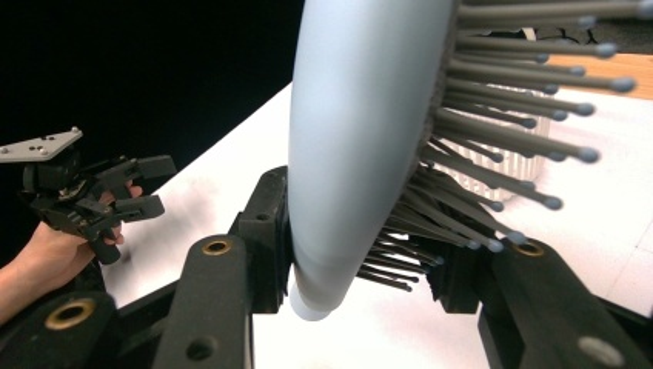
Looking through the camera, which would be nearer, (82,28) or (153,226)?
(153,226)

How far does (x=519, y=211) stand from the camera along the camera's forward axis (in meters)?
0.271

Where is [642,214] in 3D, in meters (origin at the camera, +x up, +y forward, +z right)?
(-0.021, 0.234, 0.223)

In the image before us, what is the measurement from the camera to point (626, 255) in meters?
0.221

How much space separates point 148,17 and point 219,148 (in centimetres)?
65.9

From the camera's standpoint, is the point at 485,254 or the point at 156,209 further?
the point at 156,209

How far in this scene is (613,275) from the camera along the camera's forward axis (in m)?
0.216

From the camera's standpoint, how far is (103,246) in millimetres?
381

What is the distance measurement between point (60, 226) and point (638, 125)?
1.771 ft

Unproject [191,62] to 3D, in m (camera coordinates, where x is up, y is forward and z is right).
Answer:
(0.386, 1.054, -0.424)

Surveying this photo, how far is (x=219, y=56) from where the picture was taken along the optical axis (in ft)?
3.606

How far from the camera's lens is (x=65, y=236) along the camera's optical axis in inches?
13.51

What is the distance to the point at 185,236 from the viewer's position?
42.2cm

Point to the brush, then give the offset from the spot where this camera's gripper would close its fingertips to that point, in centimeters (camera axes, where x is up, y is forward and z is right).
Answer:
(354, 139), offset (1.3, -6.2, -0.4)

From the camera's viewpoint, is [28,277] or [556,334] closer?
[556,334]

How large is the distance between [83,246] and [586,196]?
0.495 m

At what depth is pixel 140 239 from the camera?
455mm

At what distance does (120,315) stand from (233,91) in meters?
1.203
